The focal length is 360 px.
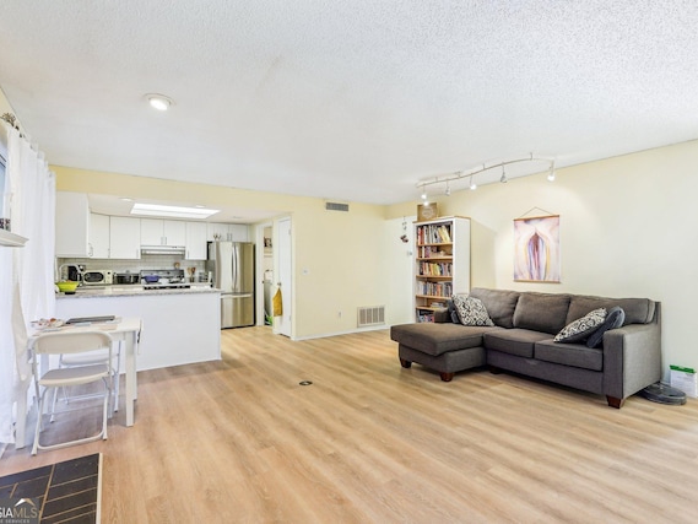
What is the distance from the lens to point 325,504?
1.94 meters

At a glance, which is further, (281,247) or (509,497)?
(281,247)

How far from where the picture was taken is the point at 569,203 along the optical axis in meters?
4.33

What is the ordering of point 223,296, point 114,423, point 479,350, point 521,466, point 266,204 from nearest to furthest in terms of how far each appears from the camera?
point 521,466 < point 114,423 < point 479,350 < point 266,204 < point 223,296

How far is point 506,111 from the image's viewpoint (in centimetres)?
276

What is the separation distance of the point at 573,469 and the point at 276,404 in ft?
7.64

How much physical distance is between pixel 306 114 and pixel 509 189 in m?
3.31

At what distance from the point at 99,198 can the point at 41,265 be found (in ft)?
5.97

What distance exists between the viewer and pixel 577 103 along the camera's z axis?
2.62m

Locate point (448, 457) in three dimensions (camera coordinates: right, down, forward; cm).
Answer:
(66, 129, 239)

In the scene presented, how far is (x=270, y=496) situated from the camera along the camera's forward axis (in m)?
2.02

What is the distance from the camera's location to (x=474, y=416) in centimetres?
302

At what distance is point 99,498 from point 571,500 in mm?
2540

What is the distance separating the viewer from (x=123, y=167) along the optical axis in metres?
4.33

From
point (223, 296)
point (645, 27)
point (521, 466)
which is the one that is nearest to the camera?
point (645, 27)

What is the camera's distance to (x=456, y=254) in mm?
5321

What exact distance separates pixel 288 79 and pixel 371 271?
4.86 m

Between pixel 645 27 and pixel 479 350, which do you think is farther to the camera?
pixel 479 350

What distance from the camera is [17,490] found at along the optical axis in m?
2.06

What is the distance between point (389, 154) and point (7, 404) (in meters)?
3.74

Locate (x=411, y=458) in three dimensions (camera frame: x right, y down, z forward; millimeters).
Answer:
(412, 1289, 2380)

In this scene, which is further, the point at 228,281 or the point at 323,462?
the point at 228,281

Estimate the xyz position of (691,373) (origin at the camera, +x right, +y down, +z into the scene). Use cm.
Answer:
(322, 105, 338)
